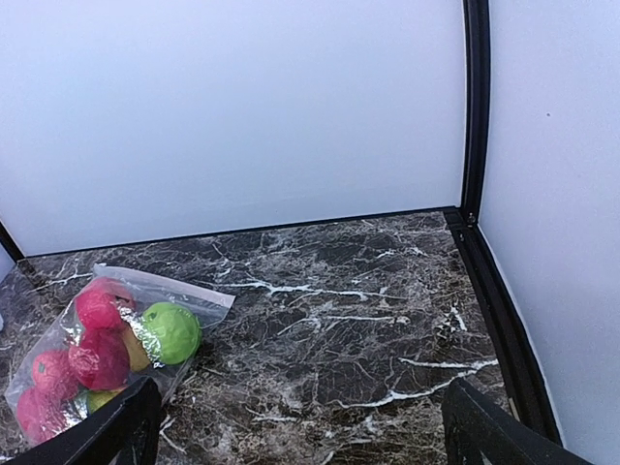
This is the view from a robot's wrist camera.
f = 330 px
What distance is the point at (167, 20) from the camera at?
41.1 cm.
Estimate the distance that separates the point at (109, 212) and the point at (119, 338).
40.6 cm.
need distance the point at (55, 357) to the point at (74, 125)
45.0 cm.
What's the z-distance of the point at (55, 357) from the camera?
29.5 cm.
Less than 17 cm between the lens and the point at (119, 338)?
Nope.
